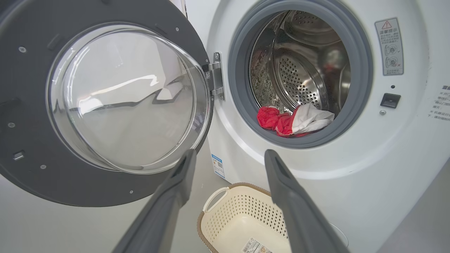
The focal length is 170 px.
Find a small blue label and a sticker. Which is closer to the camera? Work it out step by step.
Small blue label: at (218, 165), depth ≈ 72.7 cm
Sticker: at (389, 46), depth ≈ 23.8 cm
Depths: 23.8 < 72.7
Answer: sticker
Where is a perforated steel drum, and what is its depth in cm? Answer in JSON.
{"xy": [299, 70], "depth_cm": 69.7}
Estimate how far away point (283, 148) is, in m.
0.46
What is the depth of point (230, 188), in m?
0.55
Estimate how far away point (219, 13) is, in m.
0.42
